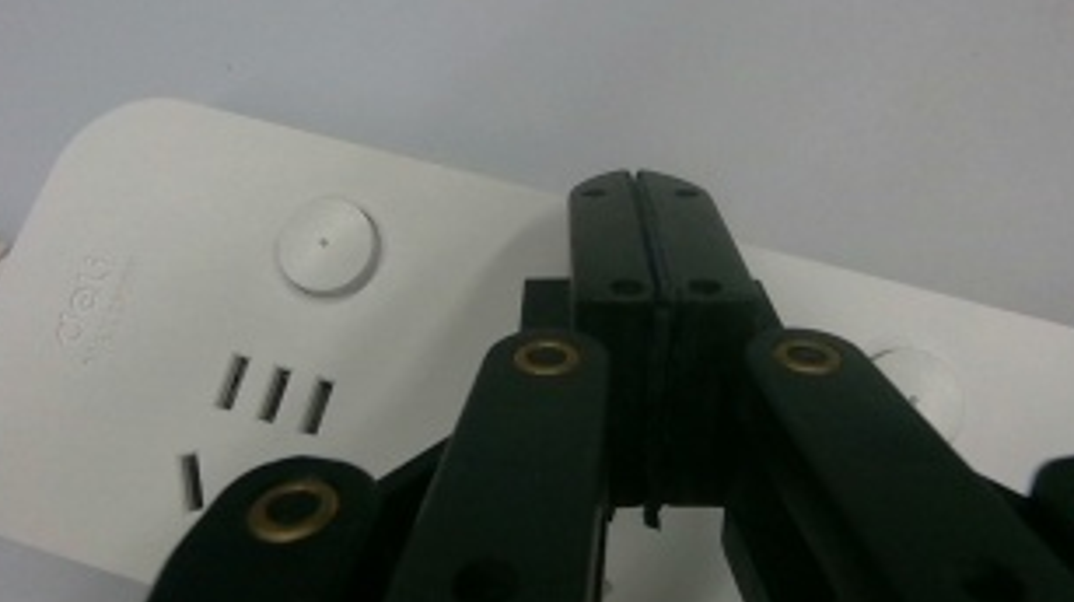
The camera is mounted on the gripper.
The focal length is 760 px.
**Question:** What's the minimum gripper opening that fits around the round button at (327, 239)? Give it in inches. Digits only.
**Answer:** 0.5

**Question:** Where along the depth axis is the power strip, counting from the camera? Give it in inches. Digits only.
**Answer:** 4.3

